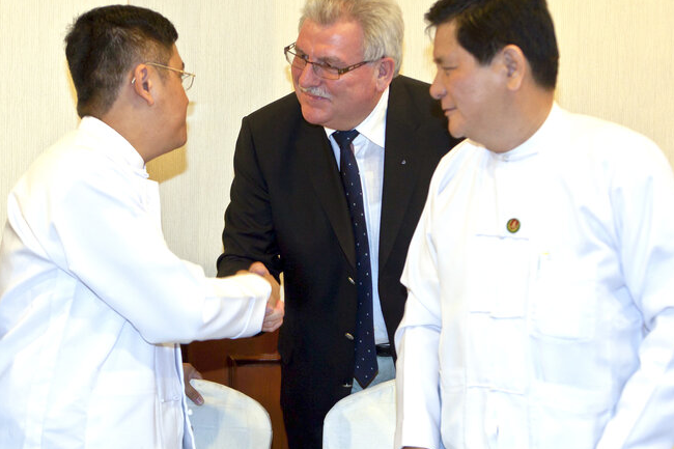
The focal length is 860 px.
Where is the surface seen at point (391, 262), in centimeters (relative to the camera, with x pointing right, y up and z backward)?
(18, -12, -281)

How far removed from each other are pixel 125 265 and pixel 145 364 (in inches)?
10.4

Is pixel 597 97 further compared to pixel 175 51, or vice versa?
pixel 597 97

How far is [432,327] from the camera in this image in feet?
6.95

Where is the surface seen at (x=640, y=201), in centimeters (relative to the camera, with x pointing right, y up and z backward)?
(60, 5, -171)

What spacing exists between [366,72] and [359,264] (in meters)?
0.65

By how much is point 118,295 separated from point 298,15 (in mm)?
1973

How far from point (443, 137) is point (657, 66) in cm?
138

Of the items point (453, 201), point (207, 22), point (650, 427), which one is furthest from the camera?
point (207, 22)

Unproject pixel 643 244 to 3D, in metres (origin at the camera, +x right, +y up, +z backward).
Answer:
(0.61, -0.04, -1.70)

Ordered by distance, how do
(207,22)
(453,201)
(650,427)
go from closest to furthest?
(650,427) < (453,201) < (207,22)

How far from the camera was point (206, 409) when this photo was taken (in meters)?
2.83

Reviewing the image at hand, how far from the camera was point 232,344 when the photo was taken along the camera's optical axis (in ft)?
12.3

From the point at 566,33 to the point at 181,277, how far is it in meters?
2.35

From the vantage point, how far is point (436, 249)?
2061 mm

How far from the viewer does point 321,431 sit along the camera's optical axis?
3.01 m

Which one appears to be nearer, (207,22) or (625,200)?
(625,200)

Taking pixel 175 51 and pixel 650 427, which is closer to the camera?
pixel 650 427

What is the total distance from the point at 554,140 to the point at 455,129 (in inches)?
9.0

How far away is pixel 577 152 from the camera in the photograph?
1828 millimetres

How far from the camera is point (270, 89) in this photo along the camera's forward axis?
3.70 m

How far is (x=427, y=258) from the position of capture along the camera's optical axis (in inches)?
83.0

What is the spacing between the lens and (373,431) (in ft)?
8.52
